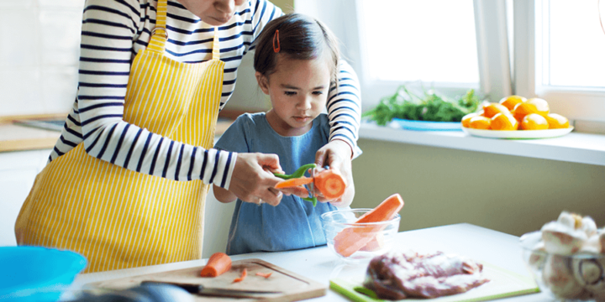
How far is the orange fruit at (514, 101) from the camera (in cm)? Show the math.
Edge pixels: (499, 103), (527, 99)
Actual size ≈ 7.8 cm
Size in pixels = √((527 - 499)² + (103 - 99)²) = 28 px
Focal length ≈ 550 px
Distance from the camera = focal length · actual size / size in pixels = 550 · 7.8 / 28 = 153.2 cm
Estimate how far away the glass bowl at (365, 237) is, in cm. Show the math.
Edge pixels: (321, 220), (400, 220)
Actual size ≈ 15.1 cm
Size in pixels = 400 - 321 = 79 px
Distance from the camera = focal length · actual size / size in pixels = 550 · 15.1 / 79 = 105.1 cm
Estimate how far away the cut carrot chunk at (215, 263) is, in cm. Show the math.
Edge pixels: (203, 267), (231, 267)
Actual size ≈ 4.9 cm
Size in pixels = 231 - 203 = 28 px
Distance from the camera = focal length · actual size / size in pixels = 550 · 4.9 / 28 = 96.2 cm
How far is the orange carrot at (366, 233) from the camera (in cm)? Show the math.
Edge pixels: (336, 251), (404, 201)
Actual size ≈ 15.9 cm
Size in pixels = √((404 - 336)² + (251 - 201)²) = 84 px
Distance from the camera = focal length · actual size / size in pixels = 550 · 15.9 / 84 = 104.1 cm
